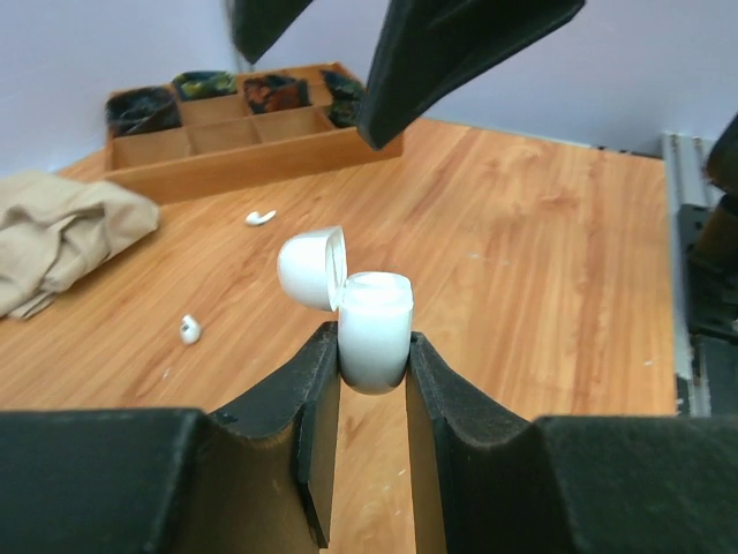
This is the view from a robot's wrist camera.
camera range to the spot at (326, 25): 75.8 centimetres
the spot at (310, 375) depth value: 9.9 centimetres
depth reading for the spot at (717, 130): 62.3 centimetres
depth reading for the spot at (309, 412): 8.1 centimetres
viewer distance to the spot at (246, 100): 59.9 centimetres
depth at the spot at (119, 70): 64.4 centimetres
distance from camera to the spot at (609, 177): 55.3 centimetres
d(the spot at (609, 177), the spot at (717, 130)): 21.8 centimetres
